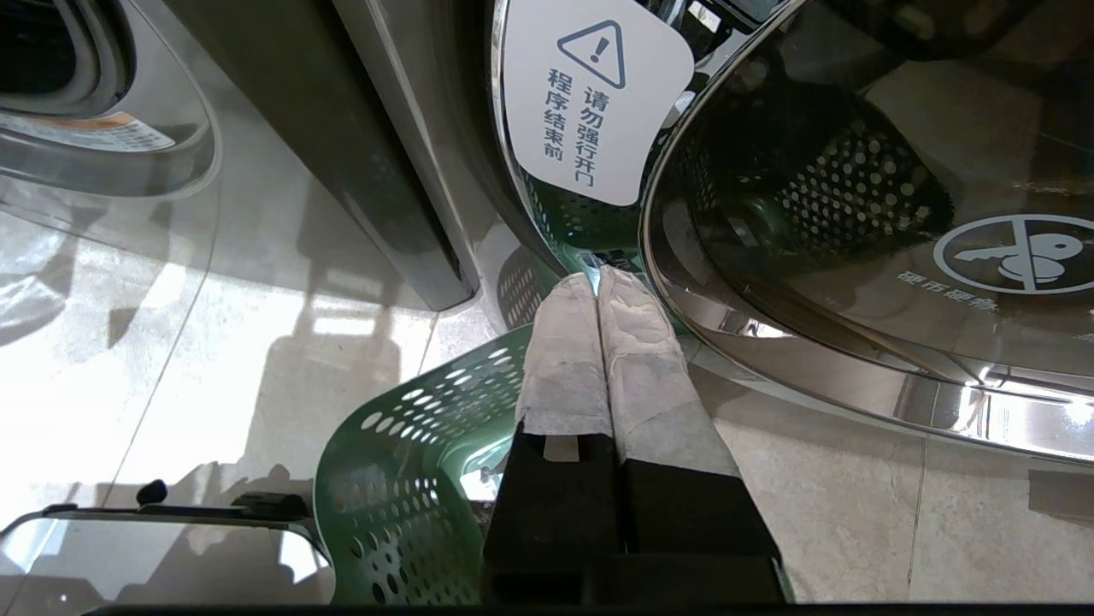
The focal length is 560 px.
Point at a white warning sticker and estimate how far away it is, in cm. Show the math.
Location: (598, 65)
Endpoints: (502, 59), (664, 118)
Apparent size = √((664 − 502)² + (118 − 59)²) = 172 px
Actual size ≈ 5.6 cm
Distance from the camera = focal length × actual size ÷ apparent size = 560 × 5.6 ÷ 172 = 18.2 cm
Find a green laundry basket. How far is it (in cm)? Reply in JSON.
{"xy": [412, 424], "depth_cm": 53.3}
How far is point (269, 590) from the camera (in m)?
0.455
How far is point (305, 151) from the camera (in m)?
0.374
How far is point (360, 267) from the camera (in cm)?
61.1
